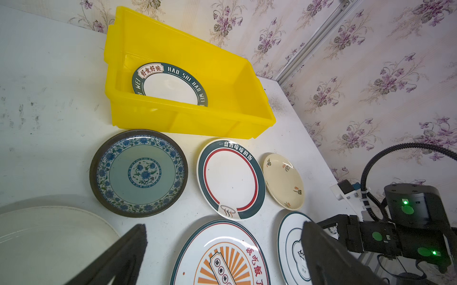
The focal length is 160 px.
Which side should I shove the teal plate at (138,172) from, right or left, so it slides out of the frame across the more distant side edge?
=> left
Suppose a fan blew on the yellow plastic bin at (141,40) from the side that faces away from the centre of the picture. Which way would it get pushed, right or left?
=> right
